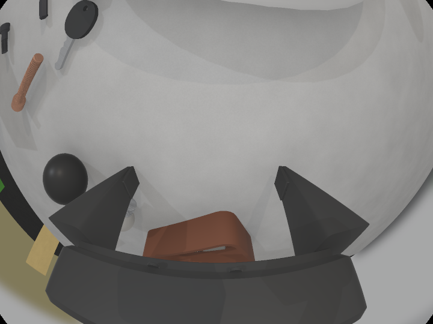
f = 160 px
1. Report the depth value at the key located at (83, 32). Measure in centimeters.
Approximately 5.3 cm.
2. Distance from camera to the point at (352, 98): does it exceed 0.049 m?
Yep.
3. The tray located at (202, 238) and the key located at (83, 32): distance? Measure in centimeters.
Approximately 17.8 cm.
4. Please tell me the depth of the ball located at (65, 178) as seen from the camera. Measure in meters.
Approximately 0.081 m.
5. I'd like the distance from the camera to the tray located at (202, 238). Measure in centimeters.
Approximately 13.2 cm.
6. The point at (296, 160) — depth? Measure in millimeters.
Approximately 119 mm.
